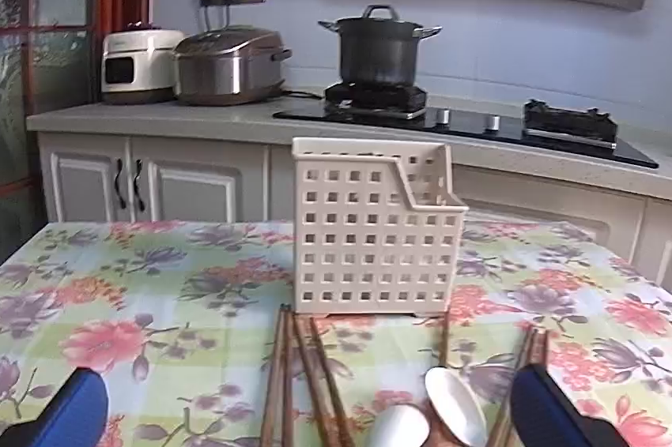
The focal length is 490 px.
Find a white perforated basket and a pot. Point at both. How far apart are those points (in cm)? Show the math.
White perforated basket: at (379, 215), depth ~ 40.0 cm
Pot: at (379, 48), depth ~ 103.9 cm
Offset across the image ~ 41.8 cm
Depth offset = 103.9 - 40.0 = 63.9 cm
Total distance = sqrt(offset across the image**2 + depth offset**2) = sqrt(41.8**2 + 63.9**2) = 76.4 cm
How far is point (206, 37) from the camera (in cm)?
121.1
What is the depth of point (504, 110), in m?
1.289
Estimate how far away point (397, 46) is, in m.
1.042
